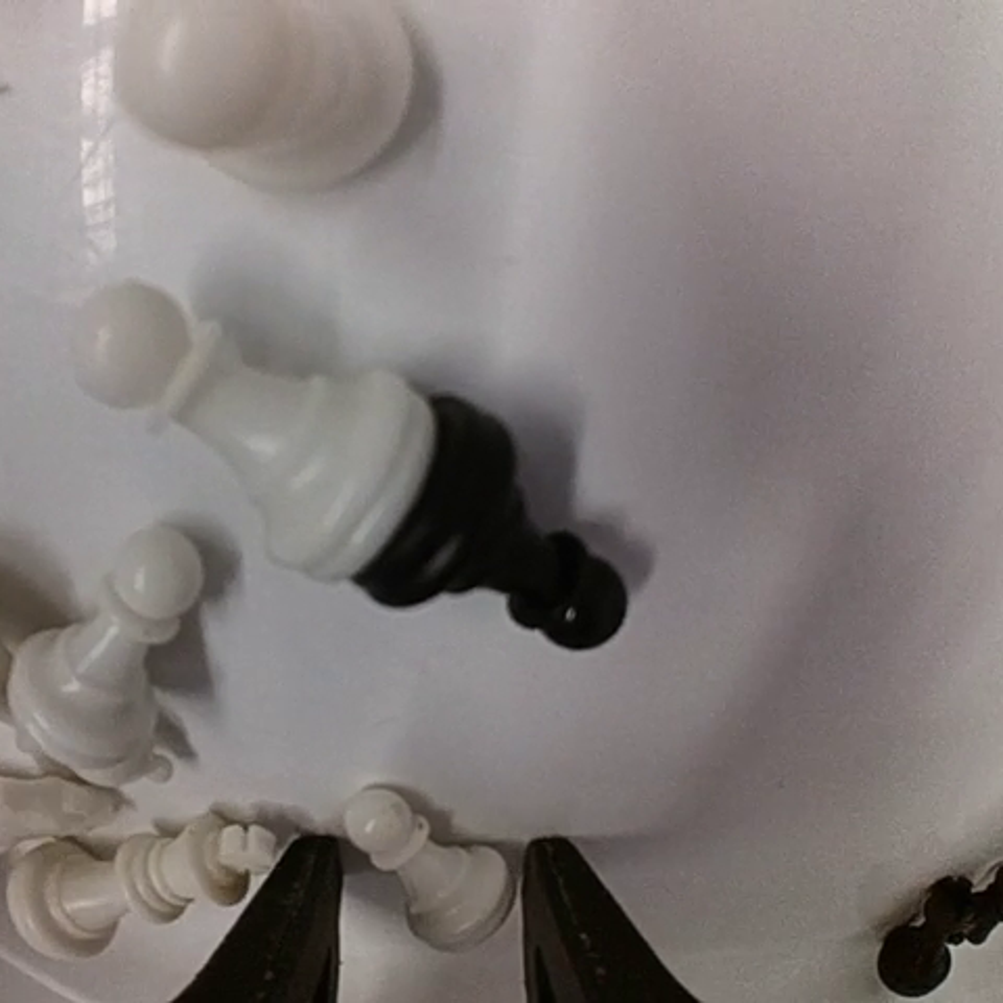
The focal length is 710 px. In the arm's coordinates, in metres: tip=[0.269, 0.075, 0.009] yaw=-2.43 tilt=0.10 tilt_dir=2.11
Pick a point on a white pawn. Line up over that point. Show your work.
White pawn: pixel (458, 887)
Going straight down, the gripper lands at: (431, 875)
Gap right in the image ~ 0.003 m
Gap up in the image ~ 0.005 m
Image right, in the arm's axes = (cos(yaw), sin(yaw)) = (cos(-2.43), sin(-2.43)) = (-0.757, -0.653)
Image up, in the arm's axes = (-sin(yaw), cos(yaw)) = (0.653, -0.757)
Move = gap right * image right + gap up * image up = 0.003 * (-0.757, -0.653) + 0.005 * (0.653, -0.757) = (0.001, -0.006) m
New position = tip + move = (0.269, 0.075) + (0.001, -0.006) = (0.270, 0.069) m
Length of the move = sqrt(0.001**2 + (-0.006)**2) = 0.006 m
Lined up to begin with (within 0.02 m)? 0.006 < 0.02, so yes
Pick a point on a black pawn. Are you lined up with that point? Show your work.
Black pawn: pixel (467, 538)
Going straight down, the gripper lands at: (431, 875)
Gap right in the image ~ 0.003 m
Gap up in the image ~ 0.068 m
Image right, in the arm's axes = (cos(yaw), sin(yaw)) = (cos(-2.43), sin(-2.43)) = (-0.757, -0.653)
Image up, in the arm's axes = (-sin(yaw), cos(yaw)) = (0.653, -0.757)
Move = gap right * image right + gap up * image up = 0.003 * (-0.757, -0.653) + 0.068 * (0.653, -0.757) = (0.042, -0.053) m
New position = tip + move = (0.269, 0.075) + (0.042, -0.053) = (0.311, 0.022) m
Length of the move = sqrt(0.042**2 + (-0.053)**2) = 0.068 m
Lined up (within 0.02 m)? 0.068 >= 0.02, so no
